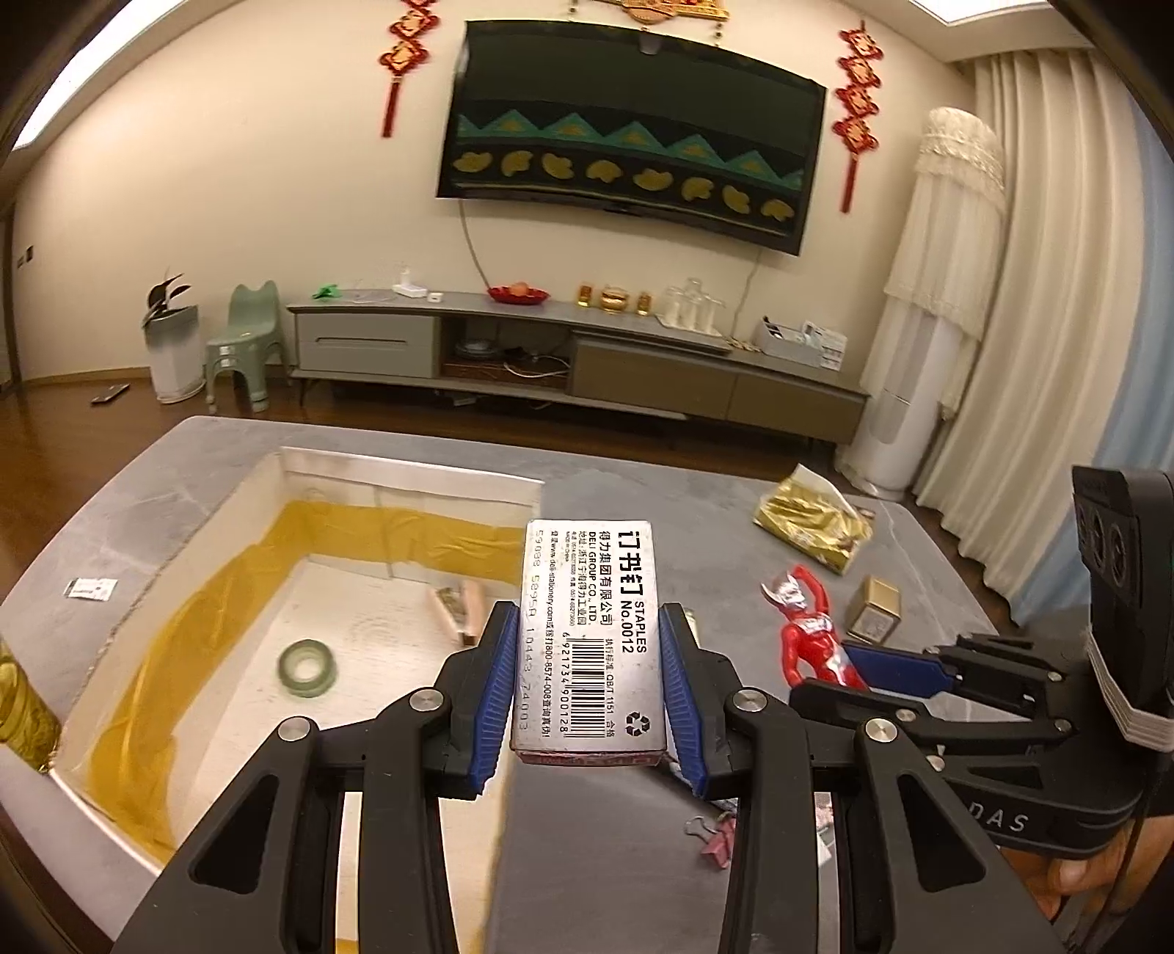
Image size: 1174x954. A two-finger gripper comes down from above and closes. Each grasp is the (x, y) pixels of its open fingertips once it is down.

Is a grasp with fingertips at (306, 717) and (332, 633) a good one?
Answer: Yes

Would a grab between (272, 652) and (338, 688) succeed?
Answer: No

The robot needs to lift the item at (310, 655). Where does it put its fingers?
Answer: [[285, 715], [330, 630]]

